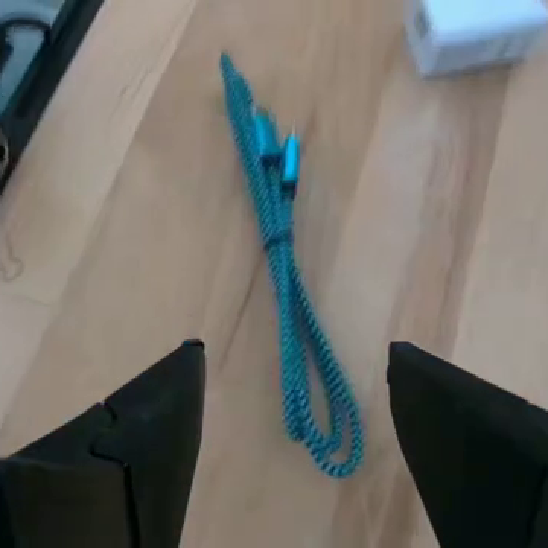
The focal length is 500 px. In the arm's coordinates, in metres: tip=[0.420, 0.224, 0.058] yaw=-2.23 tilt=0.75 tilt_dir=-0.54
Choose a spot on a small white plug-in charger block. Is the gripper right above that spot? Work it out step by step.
Small white plug-in charger block: pixel (469, 35)
Where the gripper would land: (298, 398)
Offset right in the image ≈ 0.069 m
Offset up in the image ≈ 0.130 m
Image right, in the arm's axes = (cos(yaw), sin(yaw)) = (cos(-2.23), sin(-2.23)) = (-0.612, -0.790)
Image up, in the arm's axes = (-sin(yaw), cos(yaw)) = (0.790, -0.612)
Move = offset right × image right + offset up × image up = 0.069 × (-0.612, -0.790) + 0.130 × (0.790, -0.612) = (0.060, -0.134) m
New position = tip + move = (0.420, 0.224) + (0.060, -0.134) = (0.480, 0.090) m
Distance to move = √(0.060² + (-0.134)²) = 0.147 m
Lined up (within 0.02 m)? 0.147 ≥ 0.02, so no
